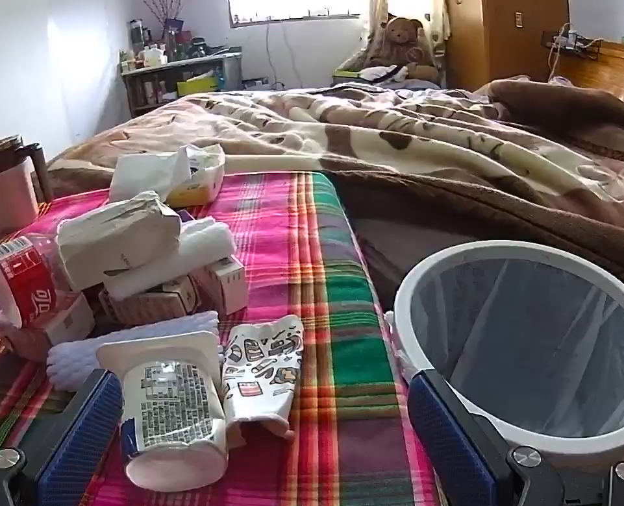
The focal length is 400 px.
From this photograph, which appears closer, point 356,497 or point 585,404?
point 356,497

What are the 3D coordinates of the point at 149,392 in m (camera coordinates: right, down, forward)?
(-0.073, 0.064, 0.165)

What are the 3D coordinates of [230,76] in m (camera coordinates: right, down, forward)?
(-0.482, -1.115, 2.317)

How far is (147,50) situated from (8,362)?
2558 millimetres

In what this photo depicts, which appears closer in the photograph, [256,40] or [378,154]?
[378,154]

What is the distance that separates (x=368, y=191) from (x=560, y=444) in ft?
1.532

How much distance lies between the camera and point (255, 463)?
0.185 meters

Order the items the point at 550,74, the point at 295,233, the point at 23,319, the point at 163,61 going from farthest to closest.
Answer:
the point at 163,61 > the point at 550,74 > the point at 295,233 > the point at 23,319

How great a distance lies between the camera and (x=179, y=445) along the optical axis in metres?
0.146

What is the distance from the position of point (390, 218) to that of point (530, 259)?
0.884 ft

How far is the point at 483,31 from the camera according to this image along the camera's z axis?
1.707 meters

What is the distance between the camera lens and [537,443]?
0.571ft

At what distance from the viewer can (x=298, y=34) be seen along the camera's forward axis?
246.3cm

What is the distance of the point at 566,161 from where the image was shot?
760mm

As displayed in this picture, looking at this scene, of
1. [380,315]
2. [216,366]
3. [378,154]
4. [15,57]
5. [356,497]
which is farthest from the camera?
[15,57]

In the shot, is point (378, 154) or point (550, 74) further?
point (550, 74)

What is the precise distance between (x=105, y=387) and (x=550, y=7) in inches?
94.79

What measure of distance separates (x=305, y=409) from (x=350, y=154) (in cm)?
70.3

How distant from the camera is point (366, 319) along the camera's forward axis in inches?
11.19

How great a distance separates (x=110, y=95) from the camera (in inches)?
82.28

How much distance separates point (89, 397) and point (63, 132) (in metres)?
2.093

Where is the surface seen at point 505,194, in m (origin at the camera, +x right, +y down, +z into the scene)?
(0.310, -0.094, 0.582)

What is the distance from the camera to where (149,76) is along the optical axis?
7.521 feet
